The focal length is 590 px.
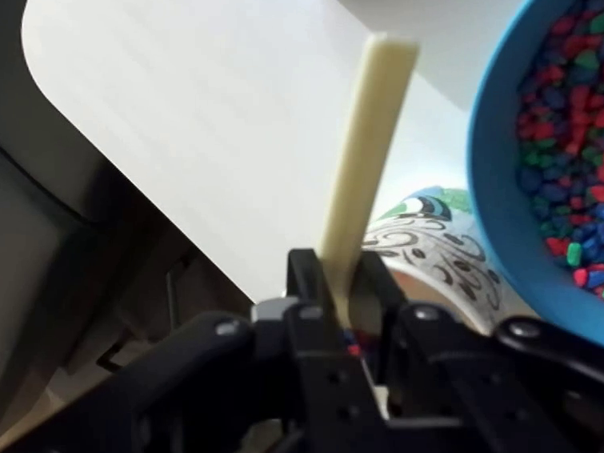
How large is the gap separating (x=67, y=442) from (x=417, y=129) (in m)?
0.248

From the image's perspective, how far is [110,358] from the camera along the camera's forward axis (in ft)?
5.953

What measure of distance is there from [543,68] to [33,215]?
2.766 feet

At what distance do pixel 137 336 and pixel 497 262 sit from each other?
5.447 feet

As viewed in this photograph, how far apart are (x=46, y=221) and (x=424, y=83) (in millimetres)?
757

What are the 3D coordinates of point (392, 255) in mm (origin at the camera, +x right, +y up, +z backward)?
(32, -10, -216)

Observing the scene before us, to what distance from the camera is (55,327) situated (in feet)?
3.771

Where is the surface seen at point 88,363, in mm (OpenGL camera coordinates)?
(-728, -470, -1928)

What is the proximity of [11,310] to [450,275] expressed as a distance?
102.8 centimetres

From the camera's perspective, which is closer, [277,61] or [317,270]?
[317,270]

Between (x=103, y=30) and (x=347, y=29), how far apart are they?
0.526 feet

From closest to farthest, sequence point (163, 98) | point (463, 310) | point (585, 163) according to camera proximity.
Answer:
1. point (463, 310)
2. point (585, 163)
3. point (163, 98)

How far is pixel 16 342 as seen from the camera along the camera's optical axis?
1097 millimetres

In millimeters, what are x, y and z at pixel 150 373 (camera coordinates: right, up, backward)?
(-27, -26, -103)

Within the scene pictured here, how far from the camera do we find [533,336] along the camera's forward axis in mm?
125

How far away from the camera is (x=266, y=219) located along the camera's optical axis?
0.364 metres

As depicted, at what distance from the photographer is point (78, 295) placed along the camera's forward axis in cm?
107.6

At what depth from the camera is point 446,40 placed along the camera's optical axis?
0.278 m

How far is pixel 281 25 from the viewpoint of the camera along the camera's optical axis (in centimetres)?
30.7

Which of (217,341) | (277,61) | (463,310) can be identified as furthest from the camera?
(277,61)

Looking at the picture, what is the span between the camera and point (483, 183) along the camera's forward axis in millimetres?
235

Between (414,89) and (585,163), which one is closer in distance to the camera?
(585,163)

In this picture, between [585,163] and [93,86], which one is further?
[93,86]
